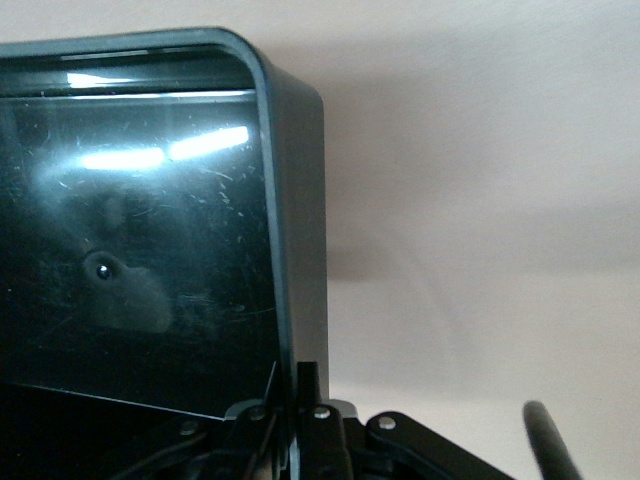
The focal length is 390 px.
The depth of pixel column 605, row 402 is 271mm.
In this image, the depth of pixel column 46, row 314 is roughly 264mm.
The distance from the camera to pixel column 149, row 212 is 224mm.
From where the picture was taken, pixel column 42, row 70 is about 166mm away.
